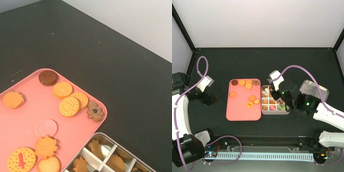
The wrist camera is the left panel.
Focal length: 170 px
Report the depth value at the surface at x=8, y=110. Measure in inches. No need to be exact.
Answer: 16 in
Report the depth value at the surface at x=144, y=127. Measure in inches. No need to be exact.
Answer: 16 in
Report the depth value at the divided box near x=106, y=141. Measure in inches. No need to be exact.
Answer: 13 in
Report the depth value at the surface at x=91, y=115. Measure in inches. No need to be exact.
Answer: 16 in
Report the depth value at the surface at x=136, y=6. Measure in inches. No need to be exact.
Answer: 22 in
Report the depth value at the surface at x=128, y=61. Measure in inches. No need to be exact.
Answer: 22 in
